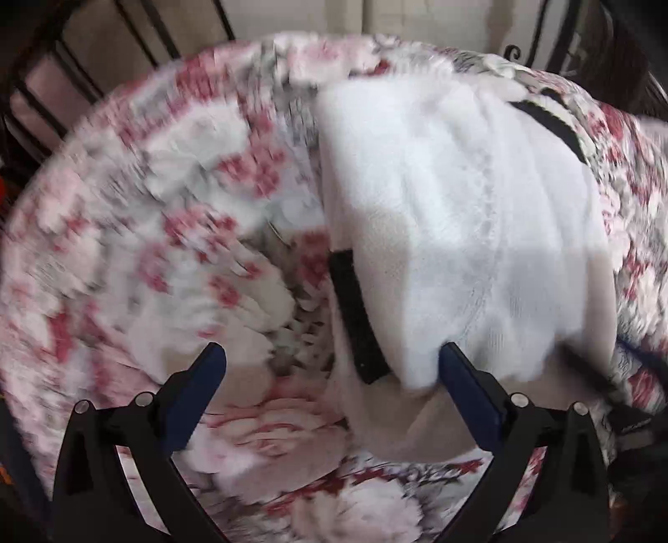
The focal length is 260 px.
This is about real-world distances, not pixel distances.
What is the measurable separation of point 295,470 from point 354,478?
34 mm

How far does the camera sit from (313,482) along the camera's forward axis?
0.110 meters

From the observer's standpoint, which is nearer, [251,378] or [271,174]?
[251,378]

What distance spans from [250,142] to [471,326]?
178mm

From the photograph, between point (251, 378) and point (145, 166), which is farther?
point (145, 166)

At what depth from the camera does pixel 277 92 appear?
0.530ft

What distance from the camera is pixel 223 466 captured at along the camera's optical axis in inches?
4.42

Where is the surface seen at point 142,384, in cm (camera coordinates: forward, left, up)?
(12.0, 12.1, -7.0)

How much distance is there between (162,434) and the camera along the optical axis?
0.052 m

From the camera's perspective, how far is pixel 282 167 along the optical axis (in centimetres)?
15.4

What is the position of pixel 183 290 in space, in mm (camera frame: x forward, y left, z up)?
(136, 88, -9)

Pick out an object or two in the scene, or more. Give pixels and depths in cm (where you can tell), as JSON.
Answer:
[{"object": "floral blanket", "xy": [167, 209], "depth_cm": 15.2}, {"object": "white garment", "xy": [459, 234]}]

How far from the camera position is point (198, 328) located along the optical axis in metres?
0.131

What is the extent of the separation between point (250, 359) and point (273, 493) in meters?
0.086

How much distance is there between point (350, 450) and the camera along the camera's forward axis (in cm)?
11.7

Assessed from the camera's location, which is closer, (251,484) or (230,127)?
(251,484)

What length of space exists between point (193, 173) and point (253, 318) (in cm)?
11.9

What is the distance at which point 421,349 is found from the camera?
0.296 feet
